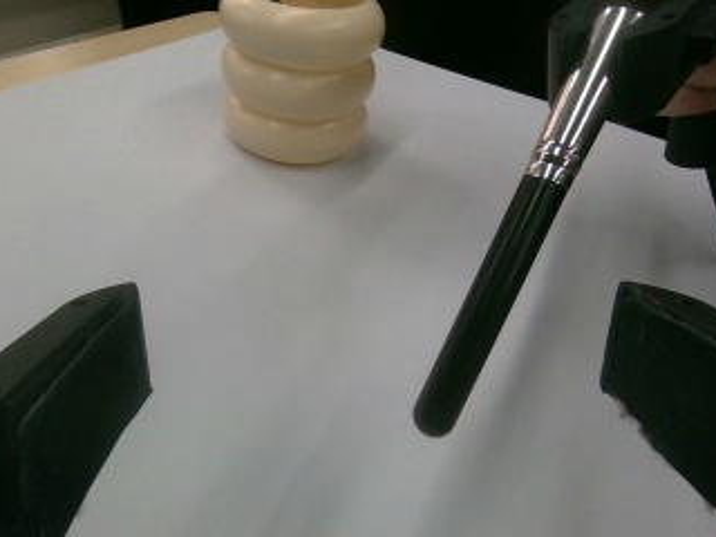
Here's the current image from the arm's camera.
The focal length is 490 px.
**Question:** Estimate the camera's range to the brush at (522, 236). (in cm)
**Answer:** 13.2 cm

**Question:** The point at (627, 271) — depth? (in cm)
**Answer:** 30.3 cm

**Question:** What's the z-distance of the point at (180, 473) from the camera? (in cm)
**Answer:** 16.9 cm

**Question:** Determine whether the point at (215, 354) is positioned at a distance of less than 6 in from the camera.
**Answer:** no

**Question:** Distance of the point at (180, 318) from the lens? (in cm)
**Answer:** 21.9 cm

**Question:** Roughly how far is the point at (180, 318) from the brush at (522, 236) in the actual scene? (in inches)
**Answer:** 6.2 in

